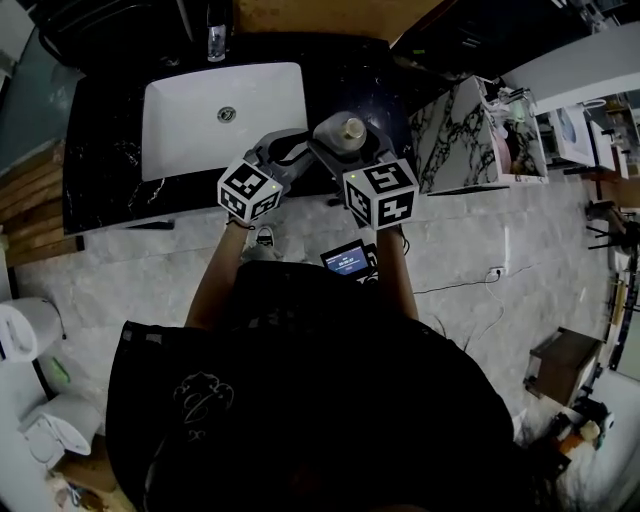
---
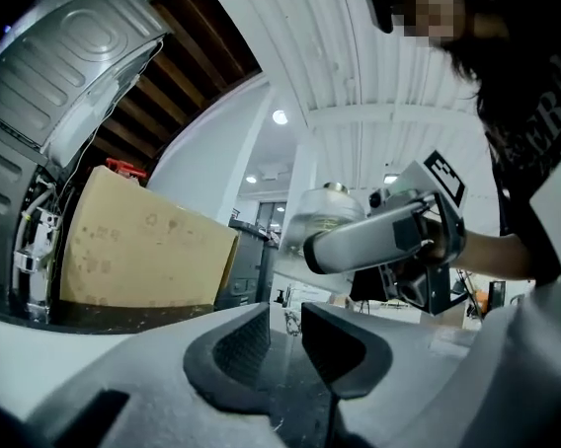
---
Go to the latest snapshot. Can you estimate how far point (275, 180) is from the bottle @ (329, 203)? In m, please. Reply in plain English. approx 3.92 m
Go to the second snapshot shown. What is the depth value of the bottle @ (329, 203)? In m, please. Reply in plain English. Approximately 0.11 m.
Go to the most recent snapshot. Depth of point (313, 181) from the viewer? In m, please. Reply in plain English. Close to 1.81 m.
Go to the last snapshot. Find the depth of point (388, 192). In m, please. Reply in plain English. About 0.14 m from the camera.
